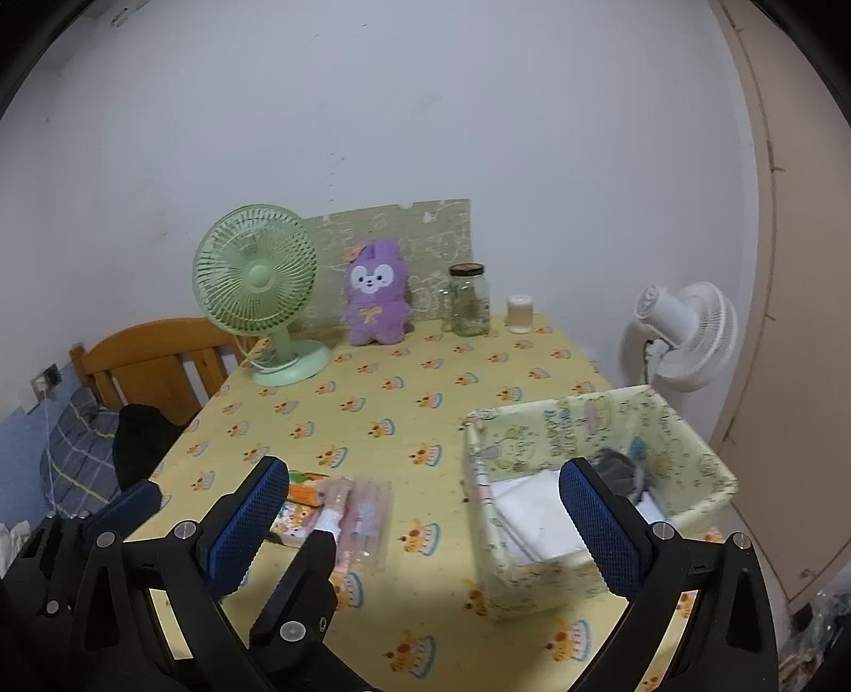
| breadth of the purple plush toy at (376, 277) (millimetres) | 122 |
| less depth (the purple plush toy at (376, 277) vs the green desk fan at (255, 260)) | green desk fan |
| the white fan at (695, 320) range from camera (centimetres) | 58 |
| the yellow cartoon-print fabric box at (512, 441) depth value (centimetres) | 29 |
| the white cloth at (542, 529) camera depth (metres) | 0.24 |
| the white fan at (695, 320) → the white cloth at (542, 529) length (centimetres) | 70 |
